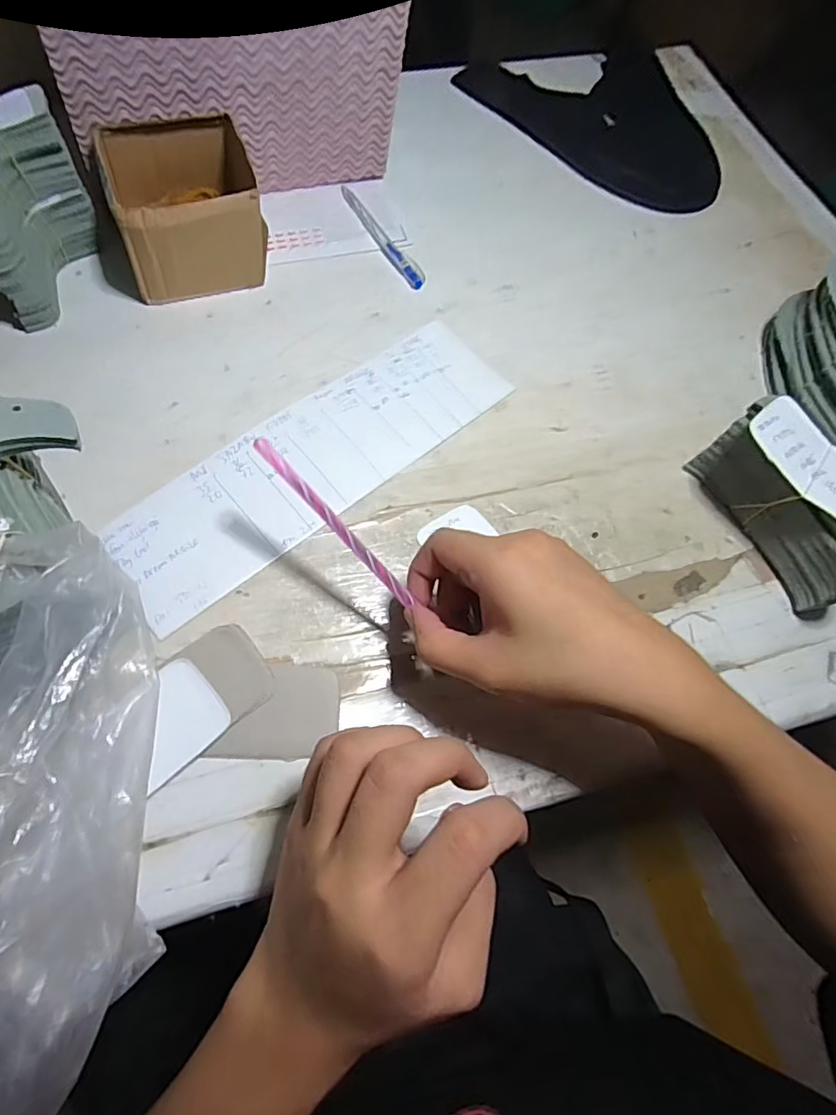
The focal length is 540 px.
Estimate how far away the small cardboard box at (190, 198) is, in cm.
42.9
